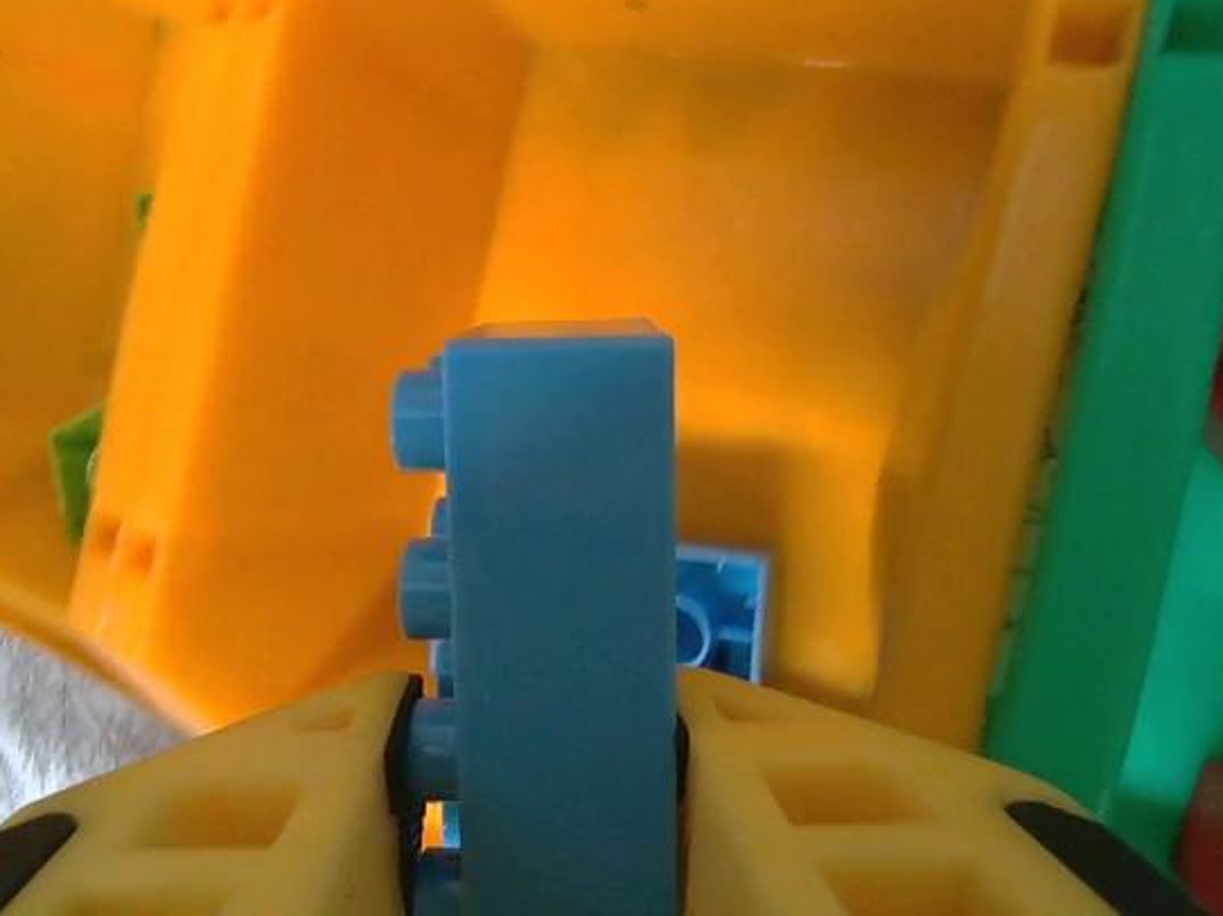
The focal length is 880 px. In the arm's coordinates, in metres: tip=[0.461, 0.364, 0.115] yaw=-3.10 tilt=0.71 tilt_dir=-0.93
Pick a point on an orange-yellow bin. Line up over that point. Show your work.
Orange-yellow bin: at (766, 129)
Going straight down, the gripper lands at: (534, 709)
Offset right in the picture ≈ 0.012 m
Offset up in the picture ≈ 0.095 m
Picture right, in the arm's axes = (cos(yaw), sin(yaw)) = (cos(-3.10), sin(-3.10)) = (-0.999, -0.042)
Picture up, in the arm's axes = (-sin(yaw), cos(yaw)) = (0.042, -0.999)
Move = offset right * picture right + offset up * picture up = 0.012 * (-0.999, -0.042) + 0.095 * (0.042, -0.999) = (-0.008, -0.095) m
Goal = tip + move = (0.461, 0.364) + (-0.008, -0.095) = (0.453, 0.269) m
Length of the move = sqrt((-0.008)^2 + (-0.095)^2) = 0.095 m
Lined up already (within 0.02 m)? 0.095 >= 0.02, so no
